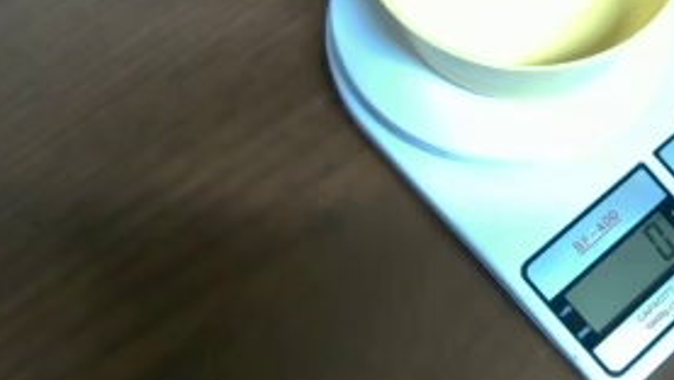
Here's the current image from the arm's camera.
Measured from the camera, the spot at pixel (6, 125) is 0.379 metres away.
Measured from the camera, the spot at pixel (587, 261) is 0.289 metres away.
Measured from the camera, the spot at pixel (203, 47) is 0.378 metres away.
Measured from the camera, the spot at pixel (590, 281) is 0.287 metres away.
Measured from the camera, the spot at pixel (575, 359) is 0.279 metres away.
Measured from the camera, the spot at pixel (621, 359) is 0.276 metres away.
